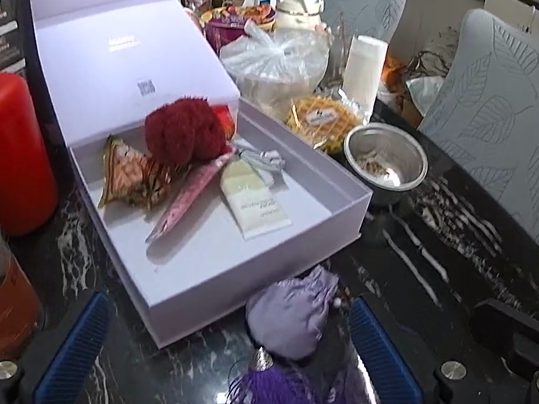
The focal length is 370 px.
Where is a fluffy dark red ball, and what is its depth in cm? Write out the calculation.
Position in the image: (188, 129)
Edge pixels: (181, 97), (190, 164)
Size in pixels = √((190 − 181)² + (164 − 97)²) = 68 px
Real size ≈ 6.5 cm
Depth = focal length × real size ÷ size in pixels = 370 × 6.5 ÷ 68 = 35.4 cm
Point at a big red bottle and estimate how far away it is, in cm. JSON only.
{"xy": [0, 150], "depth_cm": 28.0}
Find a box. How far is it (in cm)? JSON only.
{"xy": [323, 189], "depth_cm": 37.6}
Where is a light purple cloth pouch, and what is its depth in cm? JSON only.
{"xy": [294, 317], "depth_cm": 25.1}
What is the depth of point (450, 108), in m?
0.662
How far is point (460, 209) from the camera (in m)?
0.387
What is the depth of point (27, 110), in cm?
30.0
